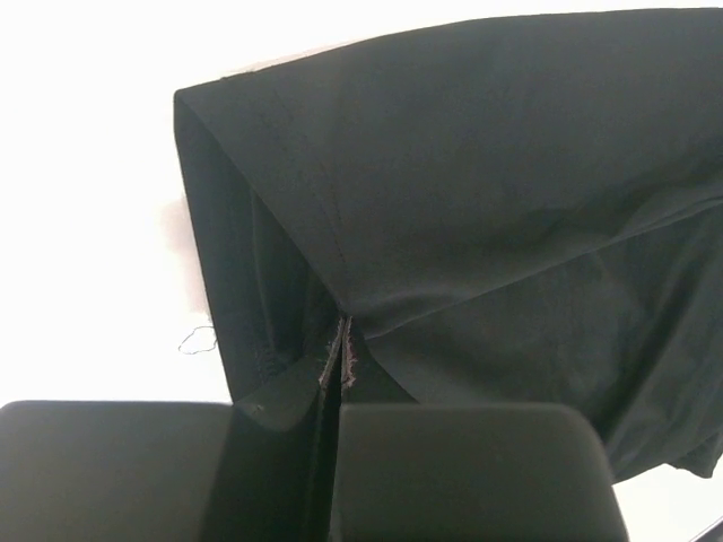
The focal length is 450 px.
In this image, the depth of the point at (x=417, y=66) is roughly 154 mm.
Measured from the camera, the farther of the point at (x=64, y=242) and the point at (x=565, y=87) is the point at (x=565, y=87).
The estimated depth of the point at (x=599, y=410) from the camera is 279 mm.
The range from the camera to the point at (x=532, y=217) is 205 mm.
